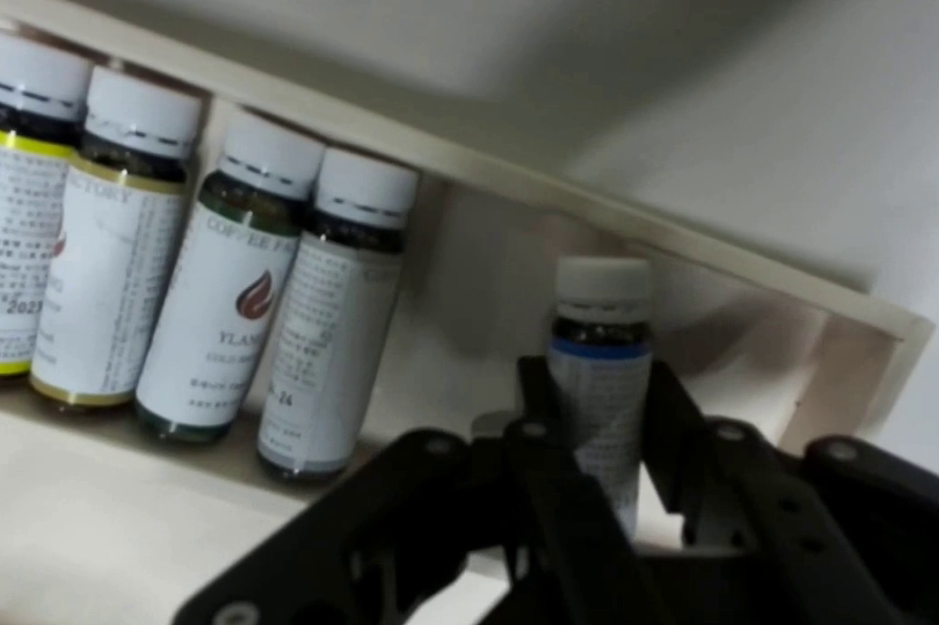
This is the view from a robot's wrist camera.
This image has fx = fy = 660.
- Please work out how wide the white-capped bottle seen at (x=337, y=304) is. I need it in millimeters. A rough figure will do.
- Maybe 25 millimeters.
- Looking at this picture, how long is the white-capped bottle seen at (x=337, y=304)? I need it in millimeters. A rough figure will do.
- Looks like 77 millimeters.
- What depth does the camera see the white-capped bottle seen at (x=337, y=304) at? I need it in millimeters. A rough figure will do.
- 148 millimeters from the camera.
